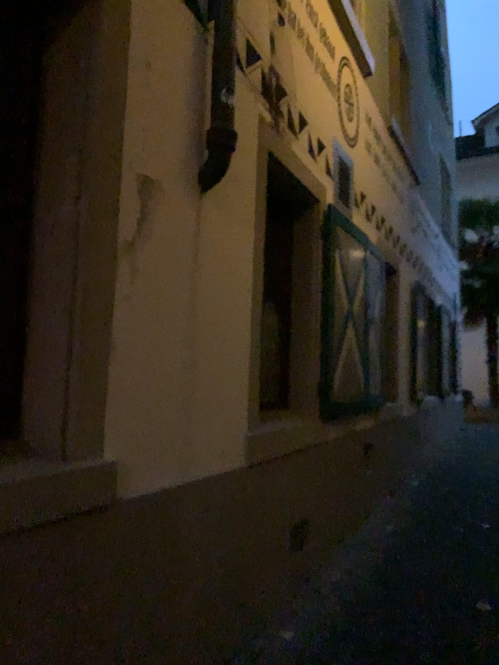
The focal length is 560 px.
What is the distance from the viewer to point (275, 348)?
398 cm

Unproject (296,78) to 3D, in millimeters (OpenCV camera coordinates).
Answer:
(302, -1564, 3533)

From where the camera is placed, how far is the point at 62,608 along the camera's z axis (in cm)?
160

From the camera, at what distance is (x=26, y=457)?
5.44 feet

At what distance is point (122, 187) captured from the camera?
192cm

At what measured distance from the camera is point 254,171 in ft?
9.44

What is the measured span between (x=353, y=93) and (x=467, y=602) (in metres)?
3.97

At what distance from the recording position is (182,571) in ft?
7.18

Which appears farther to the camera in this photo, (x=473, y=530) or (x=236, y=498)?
(x=473, y=530)

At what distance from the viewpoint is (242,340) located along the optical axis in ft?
9.00

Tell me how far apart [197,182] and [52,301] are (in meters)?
0.88

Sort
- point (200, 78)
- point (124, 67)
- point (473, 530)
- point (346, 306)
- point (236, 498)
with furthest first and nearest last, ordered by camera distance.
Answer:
point (473, 530) > point (346, 306) > point (236, 498) > point (200, 78) > point (124, 67)

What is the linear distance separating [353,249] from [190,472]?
2.63 m

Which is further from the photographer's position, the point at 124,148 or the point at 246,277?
the point at 246,277

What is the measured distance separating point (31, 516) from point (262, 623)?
1.78 m

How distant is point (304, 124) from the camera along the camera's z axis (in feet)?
12.1

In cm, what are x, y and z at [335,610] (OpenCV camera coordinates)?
(48, 158, 309)

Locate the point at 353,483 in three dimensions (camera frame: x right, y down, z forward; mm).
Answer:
(858, 1290, 4566)

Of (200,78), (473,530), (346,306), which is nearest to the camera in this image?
(200,78)

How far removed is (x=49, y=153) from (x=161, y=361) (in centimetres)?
82

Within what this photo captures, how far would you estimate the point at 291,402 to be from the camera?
3.82 metres

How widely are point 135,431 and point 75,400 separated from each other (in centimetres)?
31

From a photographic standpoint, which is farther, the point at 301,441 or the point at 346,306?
the point at 346,306
